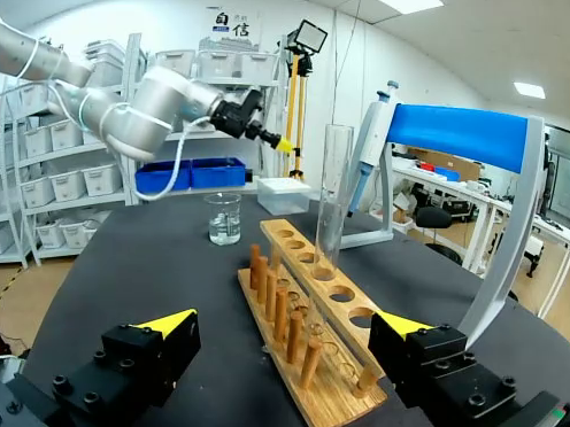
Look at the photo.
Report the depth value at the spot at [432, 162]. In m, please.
2.796
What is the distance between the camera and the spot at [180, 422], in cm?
12.5
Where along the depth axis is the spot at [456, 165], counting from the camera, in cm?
248.3
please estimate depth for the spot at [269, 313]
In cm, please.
23.8
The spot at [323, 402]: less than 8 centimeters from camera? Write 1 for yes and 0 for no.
0
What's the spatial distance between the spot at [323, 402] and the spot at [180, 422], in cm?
11.8
